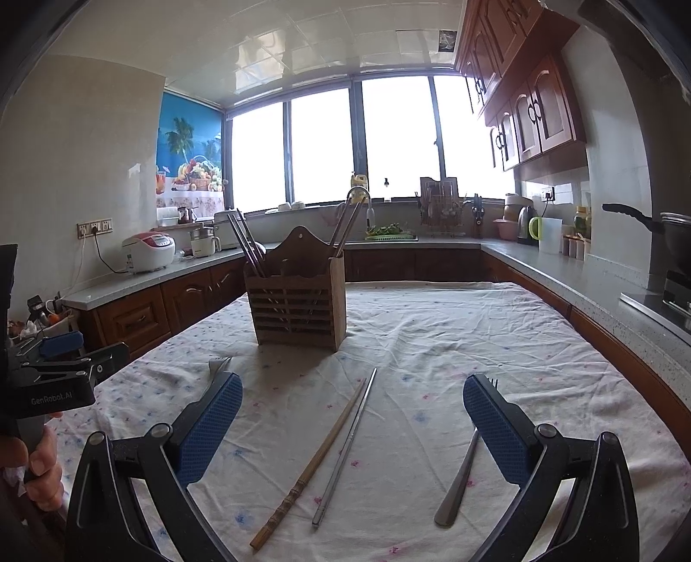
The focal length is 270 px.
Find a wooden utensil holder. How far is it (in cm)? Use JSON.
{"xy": [293, 309], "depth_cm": 39.3}
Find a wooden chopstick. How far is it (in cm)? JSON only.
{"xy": [310, 469], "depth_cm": 18.5}
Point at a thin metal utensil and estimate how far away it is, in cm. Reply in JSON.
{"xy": [447, 512], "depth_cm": 13.4}
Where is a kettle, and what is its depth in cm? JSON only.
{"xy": [524, 215], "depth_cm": 123.9}
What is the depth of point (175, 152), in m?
1.565
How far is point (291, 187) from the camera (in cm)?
221.5
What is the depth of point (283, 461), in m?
0.195
